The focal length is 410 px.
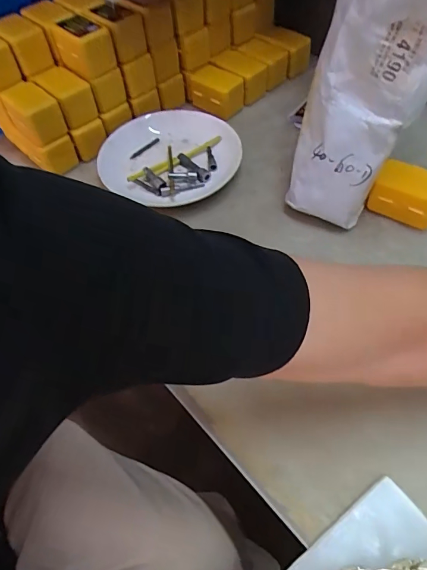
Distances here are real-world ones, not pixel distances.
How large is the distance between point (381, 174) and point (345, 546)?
39.5 centimetres

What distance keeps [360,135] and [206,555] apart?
0.52 meters

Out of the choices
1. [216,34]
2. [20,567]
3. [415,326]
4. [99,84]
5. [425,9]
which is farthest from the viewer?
[216,34]

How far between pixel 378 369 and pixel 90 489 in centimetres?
41.6

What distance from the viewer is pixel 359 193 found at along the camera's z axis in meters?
0.47

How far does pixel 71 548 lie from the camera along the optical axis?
19.71 inches

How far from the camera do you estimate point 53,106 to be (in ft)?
1.81

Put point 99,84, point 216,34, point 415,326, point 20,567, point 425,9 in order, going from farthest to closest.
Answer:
point 216,34, point 99,84, point 20,567, point 425,9, point 415,326

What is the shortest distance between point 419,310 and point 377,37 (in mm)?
277

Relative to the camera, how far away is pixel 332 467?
0.37 m

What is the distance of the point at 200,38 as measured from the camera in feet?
1.99

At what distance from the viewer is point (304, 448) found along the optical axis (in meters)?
0.38

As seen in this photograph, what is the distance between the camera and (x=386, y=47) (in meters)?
0.38

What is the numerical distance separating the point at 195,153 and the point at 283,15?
0.35 m

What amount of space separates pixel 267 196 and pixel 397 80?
21.3 centimetres

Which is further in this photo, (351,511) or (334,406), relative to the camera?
(334,406)

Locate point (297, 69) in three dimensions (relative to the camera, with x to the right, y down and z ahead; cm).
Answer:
(14.5, -37.0, 70.4)

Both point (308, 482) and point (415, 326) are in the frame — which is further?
point (308, 482)

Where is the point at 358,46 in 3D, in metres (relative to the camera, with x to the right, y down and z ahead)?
(0.140, -0.230, 0.394)

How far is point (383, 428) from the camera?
381 millimetres

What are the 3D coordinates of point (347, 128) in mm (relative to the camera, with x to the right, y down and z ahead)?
(143, -167, 435)

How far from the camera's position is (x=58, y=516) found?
1.655 feet
